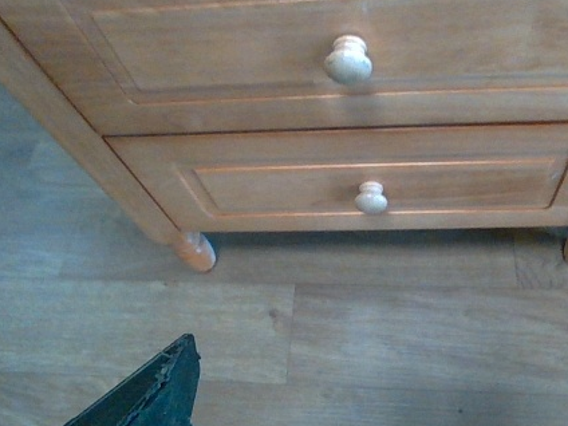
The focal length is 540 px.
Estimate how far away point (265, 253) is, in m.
0.611
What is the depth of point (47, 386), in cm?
56.2
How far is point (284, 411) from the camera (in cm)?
52.7
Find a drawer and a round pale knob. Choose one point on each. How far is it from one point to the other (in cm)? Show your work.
Drawer: at (536, 174), depth: about 40.0 cm
Round pale knob: at (348, 64), depth: about 27.8 cm
Gap across the image: about 14.5 cm
Depth gap = 40.0 - 27.8 = 12.2 cm
Distance = sqrt(gap across the image^2 + depth gap^2) = sqrt(14.5^2 + 12.2^2) = 18.9 cm
